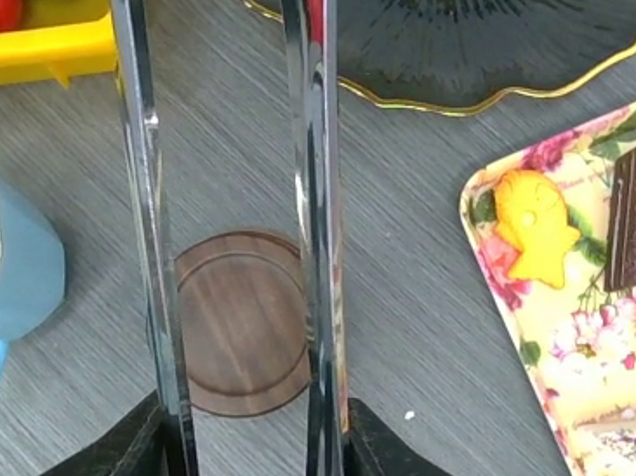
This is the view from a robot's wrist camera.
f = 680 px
left or right from the fingertips to the fruit crate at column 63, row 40 = left
the flowered tray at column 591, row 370 sideways distance from gripper (centimetres; positive means right) = 16.8
